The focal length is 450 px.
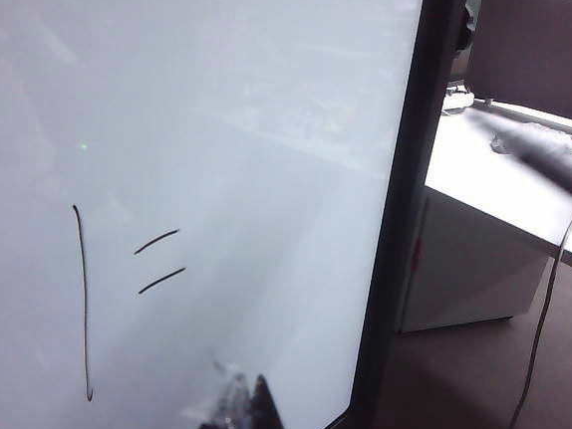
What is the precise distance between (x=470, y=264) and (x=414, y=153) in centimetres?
119.9

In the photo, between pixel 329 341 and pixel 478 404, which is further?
pixel 478 404

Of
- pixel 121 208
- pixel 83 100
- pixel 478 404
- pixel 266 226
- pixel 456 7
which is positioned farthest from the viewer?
pixel 478 404

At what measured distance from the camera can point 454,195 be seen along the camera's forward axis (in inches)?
35.23

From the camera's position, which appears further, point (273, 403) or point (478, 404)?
point (478, 404)

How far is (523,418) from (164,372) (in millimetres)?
1334

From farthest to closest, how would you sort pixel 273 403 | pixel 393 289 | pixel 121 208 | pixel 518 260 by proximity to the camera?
1. pixel 518 260
2. pixel 393 289
3. pixel 273 403
4. pixel 121 208

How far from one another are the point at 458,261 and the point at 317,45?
1.314m

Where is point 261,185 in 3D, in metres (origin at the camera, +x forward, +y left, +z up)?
(0.296, 0.016, 0.019)

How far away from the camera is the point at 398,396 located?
53.16 inches

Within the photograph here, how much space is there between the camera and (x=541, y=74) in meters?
1.363

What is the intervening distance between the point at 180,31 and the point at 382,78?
0.567 feet

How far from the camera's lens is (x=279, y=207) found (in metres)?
0.316

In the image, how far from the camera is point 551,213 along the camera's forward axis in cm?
83.7

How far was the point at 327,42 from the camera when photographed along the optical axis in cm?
28.6

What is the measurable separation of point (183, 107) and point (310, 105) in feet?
0.312

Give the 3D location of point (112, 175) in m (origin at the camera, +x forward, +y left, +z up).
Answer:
(0.223, 0.085, 0.019)

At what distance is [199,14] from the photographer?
22.1cm

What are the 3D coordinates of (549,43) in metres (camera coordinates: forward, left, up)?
(1.334, -0.781, 0.508)

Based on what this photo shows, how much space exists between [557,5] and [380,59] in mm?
1306

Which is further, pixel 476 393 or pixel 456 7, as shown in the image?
pixel 476 393

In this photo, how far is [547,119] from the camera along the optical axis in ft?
4.478

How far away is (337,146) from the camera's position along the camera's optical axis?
33.4 centimetres
